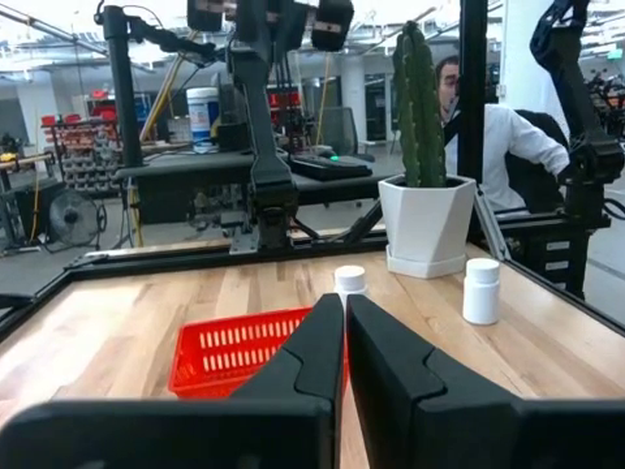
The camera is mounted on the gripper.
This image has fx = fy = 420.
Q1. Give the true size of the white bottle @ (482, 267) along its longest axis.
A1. About 7.6 centimetres

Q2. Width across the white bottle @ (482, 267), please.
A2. About 3.6 centimetres

